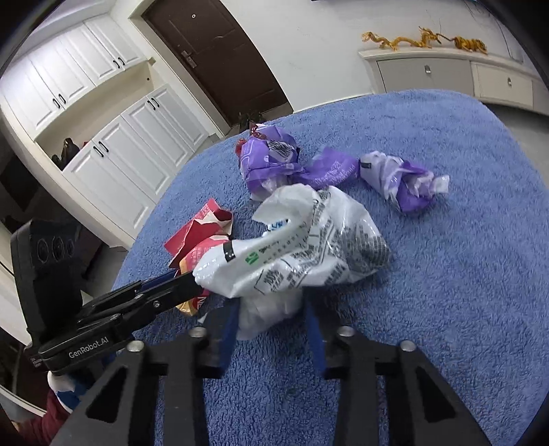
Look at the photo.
Taking depth into account, the white bag at (292, 247) and pixel (164, 188) are 190 centimeters apart.
The camera sees the white bag at (292, 247) at a depth of 9 centimeters.
The estimated depth of pixel (164, 188) from the camera is 167 centimeters.
From the camera's viewpoint, the farther of pixel (208, 177) and pixel (252, 337) is pixel (208, 177).
The distance of pixel (390, 103) from pixel (202, 75) is about 235 centimeters.
Pixel (426, 289) is at a depth of 9 centimeters.
Comparing pixel (390, 103) with pixel (224, 81), the nearer to the camera is pixel (390, 103).
